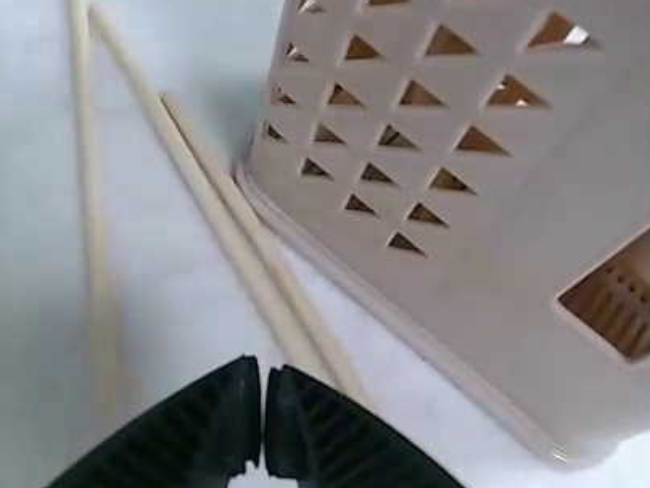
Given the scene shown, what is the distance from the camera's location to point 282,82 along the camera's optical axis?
19.1 centimetres

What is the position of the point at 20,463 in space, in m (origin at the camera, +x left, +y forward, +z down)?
(0.079, 0.186, 0.057)

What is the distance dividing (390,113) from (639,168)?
5.6 cm

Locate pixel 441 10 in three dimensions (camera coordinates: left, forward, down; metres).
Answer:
(-0.022, 0.143, -0.045)

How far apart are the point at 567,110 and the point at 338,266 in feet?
0.341

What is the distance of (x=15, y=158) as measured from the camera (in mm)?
226

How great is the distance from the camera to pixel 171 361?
208mm

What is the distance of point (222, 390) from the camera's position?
12.2cm

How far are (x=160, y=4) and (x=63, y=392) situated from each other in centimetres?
15.0

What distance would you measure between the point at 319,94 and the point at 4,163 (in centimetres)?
10.7

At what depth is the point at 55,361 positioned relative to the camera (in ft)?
0.655

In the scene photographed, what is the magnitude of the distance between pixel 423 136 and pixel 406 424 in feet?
0.301

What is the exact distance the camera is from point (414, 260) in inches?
7.97

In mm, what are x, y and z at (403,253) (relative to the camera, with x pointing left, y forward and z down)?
(-22, 203, 3)

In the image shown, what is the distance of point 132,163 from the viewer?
235 mm

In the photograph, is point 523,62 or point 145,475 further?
point 523,62

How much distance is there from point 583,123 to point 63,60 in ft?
0.591

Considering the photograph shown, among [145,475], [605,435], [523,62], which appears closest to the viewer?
[145,475]

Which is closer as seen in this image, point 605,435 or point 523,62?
point 523,62

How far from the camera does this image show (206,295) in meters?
0.220

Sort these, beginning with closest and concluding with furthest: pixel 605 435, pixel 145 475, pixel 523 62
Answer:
pixel 145 475, pixel 523 62, pixel 605 435

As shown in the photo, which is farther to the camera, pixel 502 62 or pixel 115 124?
pixel 115 124

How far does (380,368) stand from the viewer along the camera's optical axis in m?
0.223
